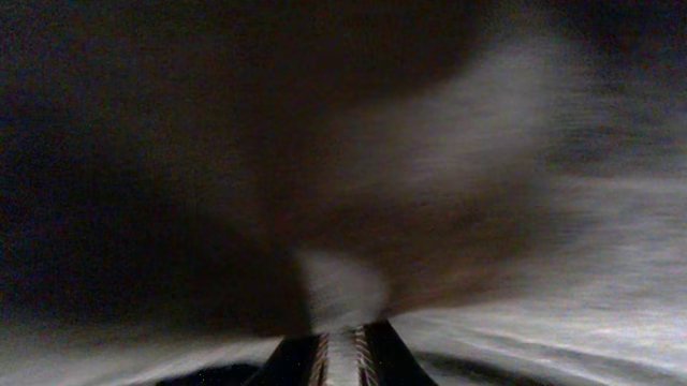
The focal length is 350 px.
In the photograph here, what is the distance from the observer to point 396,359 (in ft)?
0.203

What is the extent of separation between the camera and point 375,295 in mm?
84

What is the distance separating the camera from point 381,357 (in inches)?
2.48
